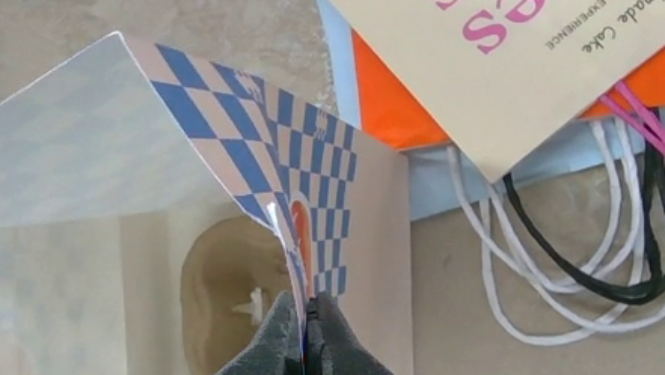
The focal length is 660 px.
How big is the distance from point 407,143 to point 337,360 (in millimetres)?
267

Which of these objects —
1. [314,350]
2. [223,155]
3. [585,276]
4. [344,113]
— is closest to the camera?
[314,350]

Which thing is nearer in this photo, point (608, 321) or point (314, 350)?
point (314, 350)

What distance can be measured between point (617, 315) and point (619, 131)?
0.095 m

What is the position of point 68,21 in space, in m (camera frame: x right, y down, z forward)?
(-0.185, -0.116, 0.462)

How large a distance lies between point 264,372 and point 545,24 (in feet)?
0.959

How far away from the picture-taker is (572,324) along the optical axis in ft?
1.146

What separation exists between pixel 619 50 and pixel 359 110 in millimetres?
134

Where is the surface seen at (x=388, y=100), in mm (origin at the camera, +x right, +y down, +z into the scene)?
(30, -47, 366)

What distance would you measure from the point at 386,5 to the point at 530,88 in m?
0.091

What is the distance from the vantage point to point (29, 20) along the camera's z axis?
0.472 metres

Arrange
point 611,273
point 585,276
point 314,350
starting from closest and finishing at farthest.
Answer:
point 314,350 → point 585,276 → point 611,273

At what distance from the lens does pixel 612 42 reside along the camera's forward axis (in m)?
0.328

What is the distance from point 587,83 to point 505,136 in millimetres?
45

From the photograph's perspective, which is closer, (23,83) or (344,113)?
(344,113)

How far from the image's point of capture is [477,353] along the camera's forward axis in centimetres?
36.0

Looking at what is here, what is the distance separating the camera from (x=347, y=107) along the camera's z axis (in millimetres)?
387

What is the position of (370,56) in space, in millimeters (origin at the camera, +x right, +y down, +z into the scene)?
(21, -73, 375)

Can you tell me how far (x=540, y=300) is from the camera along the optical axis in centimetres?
35.4

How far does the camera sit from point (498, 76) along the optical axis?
0.341 meters

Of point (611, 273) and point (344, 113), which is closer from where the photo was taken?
point (611, 273)

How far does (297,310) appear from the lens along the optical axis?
12.7 centimetres

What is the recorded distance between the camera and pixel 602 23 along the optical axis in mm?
331
